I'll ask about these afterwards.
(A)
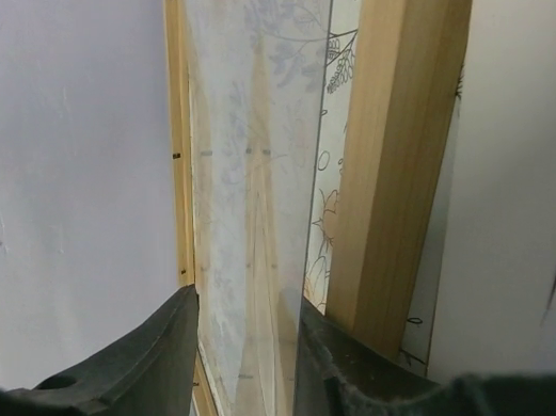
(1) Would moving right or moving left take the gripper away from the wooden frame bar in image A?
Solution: Left.
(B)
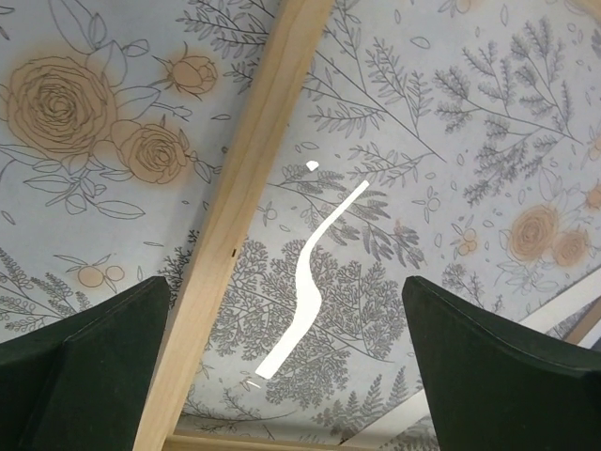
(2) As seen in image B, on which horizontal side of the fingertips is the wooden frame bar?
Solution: Left.
